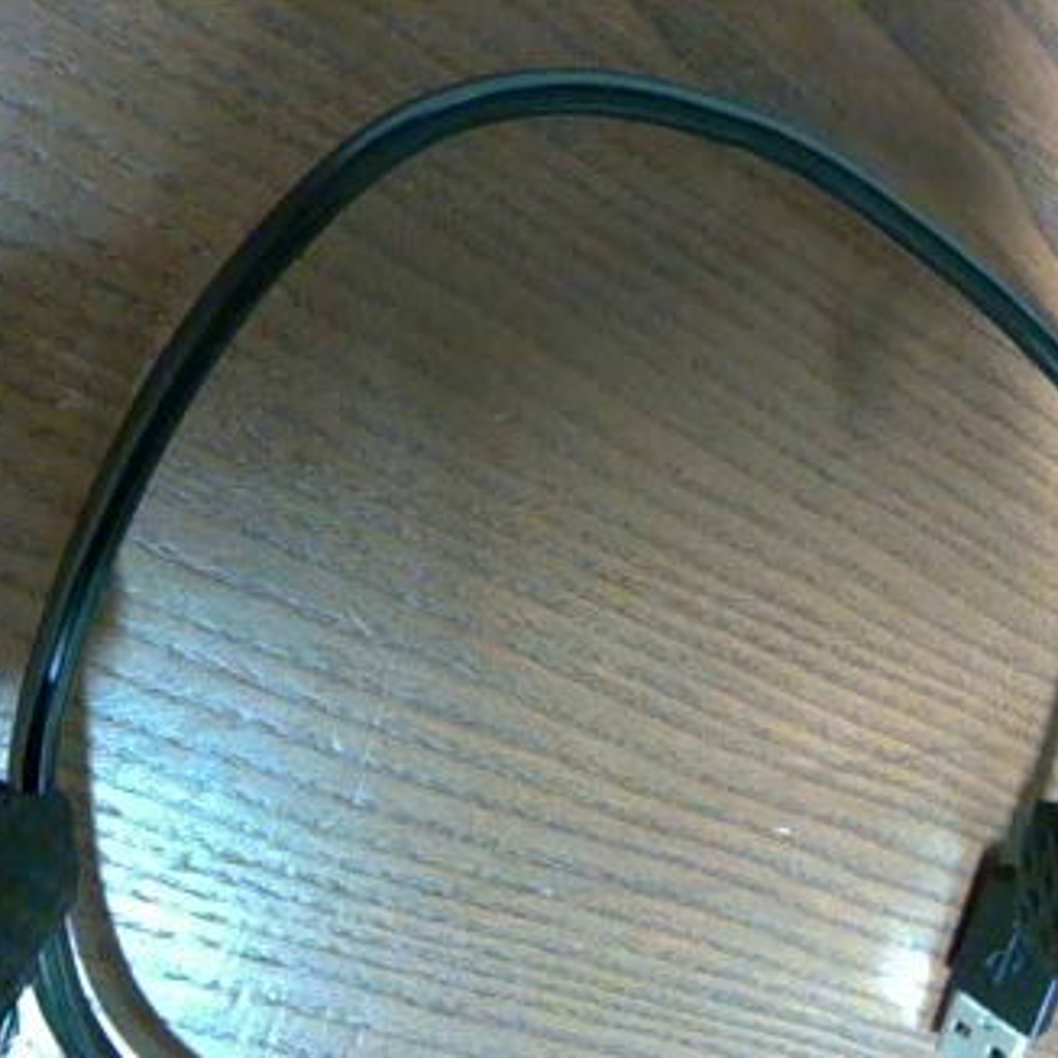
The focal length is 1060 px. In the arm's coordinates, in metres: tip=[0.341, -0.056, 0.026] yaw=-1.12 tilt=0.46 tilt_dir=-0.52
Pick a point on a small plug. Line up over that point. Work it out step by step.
Small plug: pixel (1004, 981)
Where the gripper would land: (434, 697)
Error right in the picture: about 0.089 m
Error up in the picture: about -0.059 m
Picture right, in the arm's axes = (cos(yaw), sin(yaw)) = (cos(-1.12), sin(-1.12)) = (0.436, -0.900)
Picture up, in the arm's axes = (-sin(yaw), cos(yaw)) = (0.900, 0.436)
Move = error right * picture right + error up * picture up = 0.089 * (0.436, -0.900) + (-0.059) * (0.900, 0.436) = (-0.014, -0.106) m
Goal = tip + move = (0.341, -0.056) + (-0.014, -0.106) = (0.327, -0.162) m
Length of the move = sqrt((-0.014)^2 + (-0.106)^2) = 0.107 m
Lined up to begin with (within 0.02 m)? 0.107 >= 0.02, so no
